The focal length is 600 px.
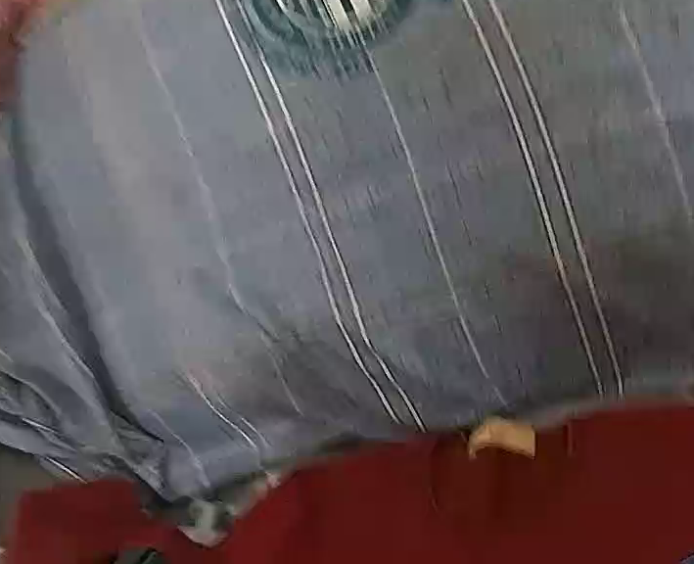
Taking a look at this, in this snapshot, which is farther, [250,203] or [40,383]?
[40,383]

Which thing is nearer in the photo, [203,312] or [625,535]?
[625,535]

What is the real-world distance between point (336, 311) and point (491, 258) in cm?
11.5

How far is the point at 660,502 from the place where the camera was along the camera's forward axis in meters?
0.252

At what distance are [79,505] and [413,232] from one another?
38.9cm

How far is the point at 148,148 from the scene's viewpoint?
45.7 cm

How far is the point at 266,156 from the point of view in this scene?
1.372 ft

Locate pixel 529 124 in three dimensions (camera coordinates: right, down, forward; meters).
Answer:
(0.106, -0.097, 0.344)

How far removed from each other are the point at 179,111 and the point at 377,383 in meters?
0.253

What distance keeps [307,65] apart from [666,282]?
0.268 meters

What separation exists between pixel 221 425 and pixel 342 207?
0.220m

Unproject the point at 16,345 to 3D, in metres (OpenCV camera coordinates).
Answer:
(-0.347, 0.053, 0.564)

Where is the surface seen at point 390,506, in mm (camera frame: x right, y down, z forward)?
(25, 139, 357)

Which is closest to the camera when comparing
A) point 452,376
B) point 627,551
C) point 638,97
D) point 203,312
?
point 627,551

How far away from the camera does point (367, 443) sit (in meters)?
0.450

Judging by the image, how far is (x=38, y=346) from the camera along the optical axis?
54.2cm

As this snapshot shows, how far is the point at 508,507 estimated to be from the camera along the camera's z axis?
308 mm

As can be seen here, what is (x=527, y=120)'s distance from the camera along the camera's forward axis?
344 mm

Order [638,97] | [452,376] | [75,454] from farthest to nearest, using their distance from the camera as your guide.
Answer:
1. [75,454]
2. [452,376]
3. [638,97]

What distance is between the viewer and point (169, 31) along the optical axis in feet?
1.400

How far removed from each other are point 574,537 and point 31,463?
0.508m

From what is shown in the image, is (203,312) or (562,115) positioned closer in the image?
(562,115)

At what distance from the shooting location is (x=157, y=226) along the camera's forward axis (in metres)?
0.470
